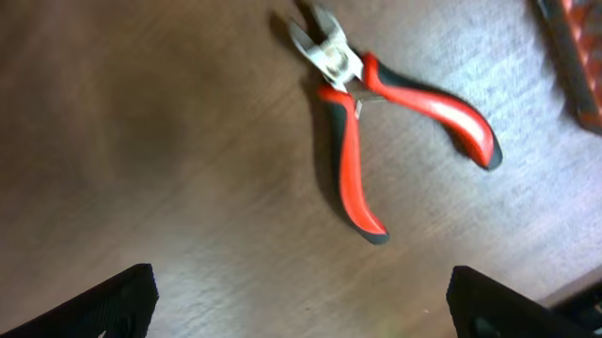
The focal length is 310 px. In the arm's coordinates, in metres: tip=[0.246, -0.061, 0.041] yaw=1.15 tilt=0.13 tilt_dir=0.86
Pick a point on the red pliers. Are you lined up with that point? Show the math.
Red pliers: at (331, 55)
Spot straight below the gripper: (284, 192)
Gap right in the image ~ 0.018 m
Gap up in the image ~ 0.061 m
Image right, in the arm's axes = (cos(yaw), sin(yaw)) = (cos(1.15), sin(1.15)) = (0.408, 0.913)
Image up, in the arm's axes = (-sin(yaw), cos(yaw)) = (-0.913, 0.408)
Move = gap right * image right + gap up * image up = 0.018 * (0.408, 0.913) + 0.061 * (-0.913, 0.408) = (-0.048, 0.041) m
Goal = tip + move = (0.246, -0.061) + (-0.048, 0.041) = (0.198, -0.020) m
Length of the move = sqrt((-0.048)**2 + 0.041**2) = 0.063 m
Lined up (within 0.02 m)? 0.063 >= 0.02, so no
